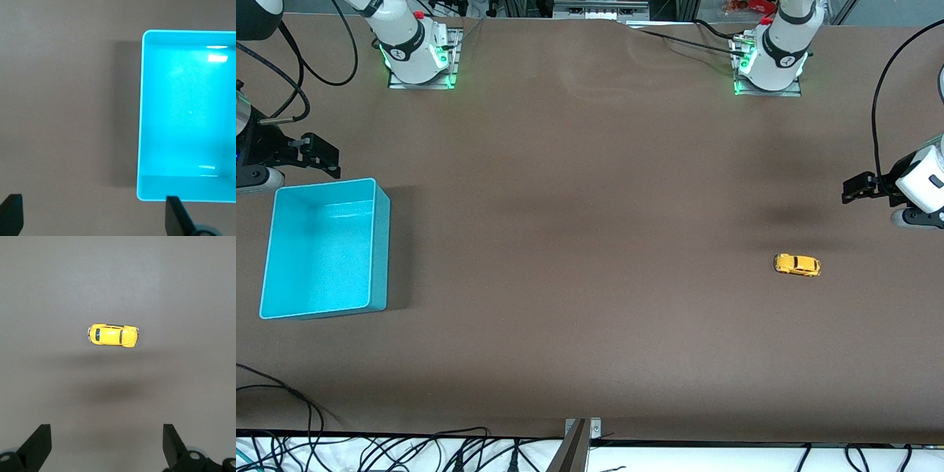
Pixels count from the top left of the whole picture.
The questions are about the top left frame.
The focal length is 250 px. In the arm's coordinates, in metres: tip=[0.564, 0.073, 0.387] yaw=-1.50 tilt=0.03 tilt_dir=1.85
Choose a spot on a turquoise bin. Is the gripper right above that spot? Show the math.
Turquoise bin: at (141, 119)
Where the gripper would land: (111, 117)
Offset right in the image ≈ 0.058 m
Offset up in the image ≈ 0.011 m
Image right, in the arm's axes = (cos(yaw), sin(yaw)) = (cos(-1.50), sin(-1.50)) = (0.071, -0.997)
Image up, in the arm's axes = (-sin(yaw), cos(yaw)) = (0.997, 0.071)
Move = offset right × image right + offset up × image up = 0.058 × (0.071, -0.997) + 0.011 × (0.997, 0.071) = (0.015, -0.057) m
Target = tip + move = (0.564, 0.073) + (0.015, -0.057) = (0.579, 0.016) m
Distance to move = √(0.015² + (-0.057)²) = 0.059 m
Lined up (within 0.02 m)? 0.059 ≥ 0.02, so no
